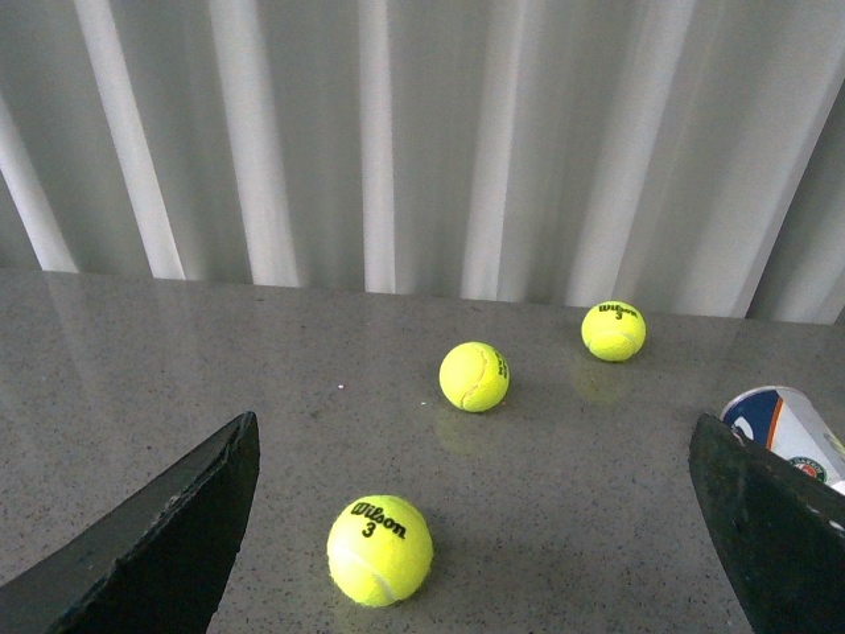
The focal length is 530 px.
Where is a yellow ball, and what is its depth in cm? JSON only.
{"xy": [378, 550], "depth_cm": 32.0}
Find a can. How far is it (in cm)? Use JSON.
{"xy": [786, 428], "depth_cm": 35.4}
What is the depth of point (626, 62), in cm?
55.9
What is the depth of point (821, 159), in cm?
60.6
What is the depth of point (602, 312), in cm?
59.5
